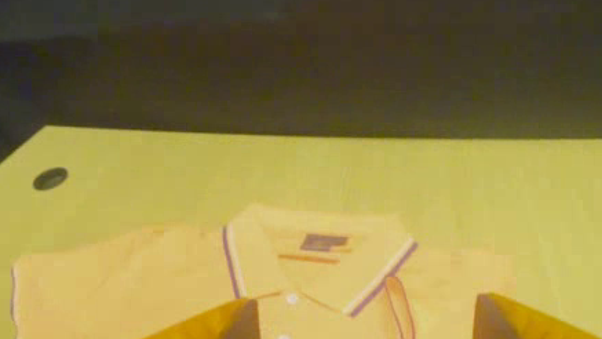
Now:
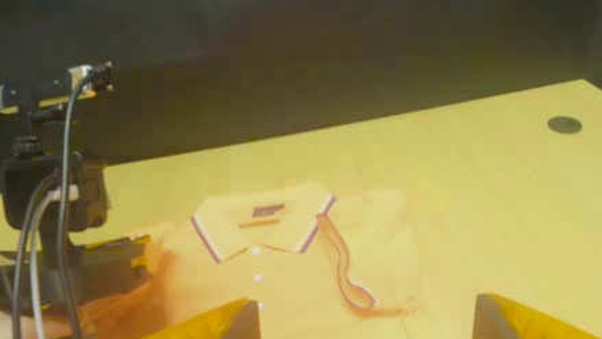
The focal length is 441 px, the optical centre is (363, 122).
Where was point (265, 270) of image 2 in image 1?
[294, 331]
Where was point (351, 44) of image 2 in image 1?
[484, 40]
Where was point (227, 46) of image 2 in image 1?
[322, 15]
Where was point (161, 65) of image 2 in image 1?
[234, 27]
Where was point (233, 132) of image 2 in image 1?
[309, 124]
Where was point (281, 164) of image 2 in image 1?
[358, 178]
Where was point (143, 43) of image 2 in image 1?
out of view
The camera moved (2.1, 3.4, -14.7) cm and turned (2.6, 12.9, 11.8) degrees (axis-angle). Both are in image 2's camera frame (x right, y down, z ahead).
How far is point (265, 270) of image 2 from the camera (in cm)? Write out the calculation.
In image 1: (294, 331)
Lens distortion: too large to triangulate
Depth ≈ 41.5 cm
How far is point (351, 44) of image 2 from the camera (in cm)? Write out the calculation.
In image 1: (484, 40)
Lens distortion: too large to triangulate
Depth ≈ 61.6 cm
